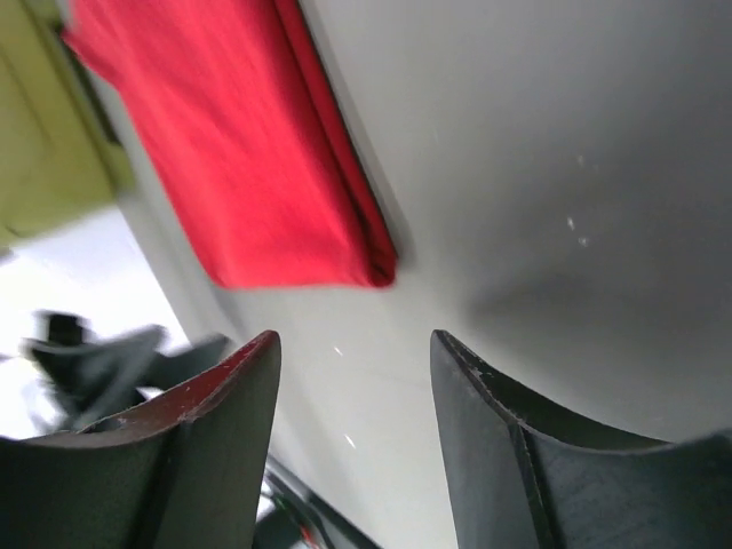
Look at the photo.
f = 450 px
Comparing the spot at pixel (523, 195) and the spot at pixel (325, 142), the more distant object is the spot at pixel (325, 142).
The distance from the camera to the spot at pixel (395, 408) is 22.3 cm.
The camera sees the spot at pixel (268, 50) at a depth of 14.9 cm.
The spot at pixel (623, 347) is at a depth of 10.6 cm.
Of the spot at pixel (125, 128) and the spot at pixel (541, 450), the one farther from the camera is the spot at pixel (125, 128).
